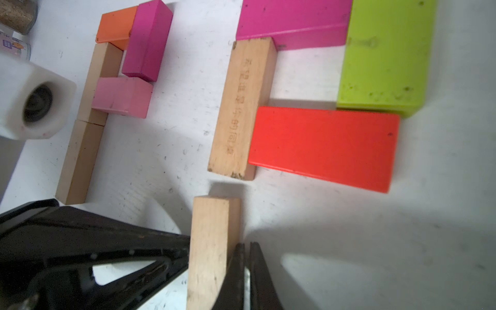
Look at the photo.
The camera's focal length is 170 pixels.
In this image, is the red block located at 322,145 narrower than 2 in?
Yes
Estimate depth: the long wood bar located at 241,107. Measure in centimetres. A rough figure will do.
The depth is 10 cm.
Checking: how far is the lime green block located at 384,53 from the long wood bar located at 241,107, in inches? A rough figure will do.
About 3 in apart.
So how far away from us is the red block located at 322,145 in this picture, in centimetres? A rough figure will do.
Estimated at 8 cm.
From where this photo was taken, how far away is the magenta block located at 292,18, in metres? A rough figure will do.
Roughly 0.09 m.
